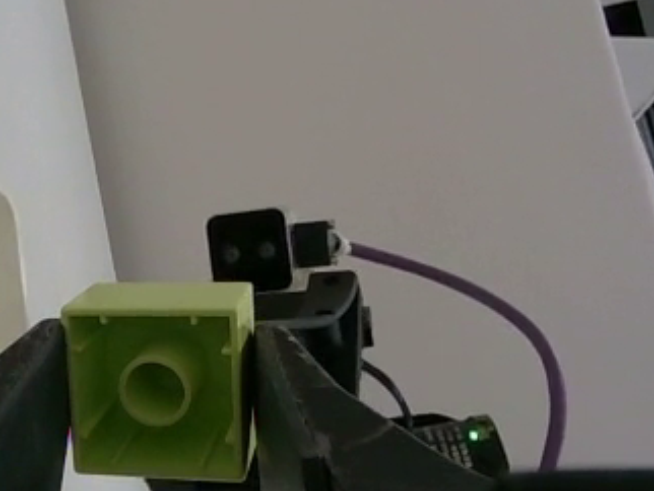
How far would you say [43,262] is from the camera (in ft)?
1.951

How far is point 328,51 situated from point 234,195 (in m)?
0.183

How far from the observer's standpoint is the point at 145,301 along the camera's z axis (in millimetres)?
136

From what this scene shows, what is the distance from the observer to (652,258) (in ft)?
2.742

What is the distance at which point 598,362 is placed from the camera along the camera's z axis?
0.825 metres

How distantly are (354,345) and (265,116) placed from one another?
1.838 feet

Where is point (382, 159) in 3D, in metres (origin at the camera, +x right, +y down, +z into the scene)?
(0.055, -0.090, 0.846)

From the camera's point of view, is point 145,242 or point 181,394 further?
point 145,242

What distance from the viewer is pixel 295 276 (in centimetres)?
38.7

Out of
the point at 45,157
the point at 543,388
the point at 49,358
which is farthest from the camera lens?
the point at 543,388

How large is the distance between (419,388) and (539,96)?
1.057ft

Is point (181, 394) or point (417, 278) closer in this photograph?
point (181, 394)

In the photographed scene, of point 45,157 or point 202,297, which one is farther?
point 45,157

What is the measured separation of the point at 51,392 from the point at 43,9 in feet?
2.346

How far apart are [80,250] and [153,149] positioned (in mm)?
194

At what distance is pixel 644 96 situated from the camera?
169.5cm

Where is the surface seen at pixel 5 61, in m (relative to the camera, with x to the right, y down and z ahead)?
(-0.257, -0.148, 0.607)

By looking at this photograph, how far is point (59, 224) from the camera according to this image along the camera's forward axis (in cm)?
65.4

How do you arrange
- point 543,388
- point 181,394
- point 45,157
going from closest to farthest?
point 181,394, point 45,157, point 543,388

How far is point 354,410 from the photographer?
0.331 ft

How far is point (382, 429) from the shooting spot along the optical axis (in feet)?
0.313

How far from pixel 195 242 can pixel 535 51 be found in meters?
0.402

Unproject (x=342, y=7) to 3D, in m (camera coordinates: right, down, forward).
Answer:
(0.014, -0.255, 0.863)
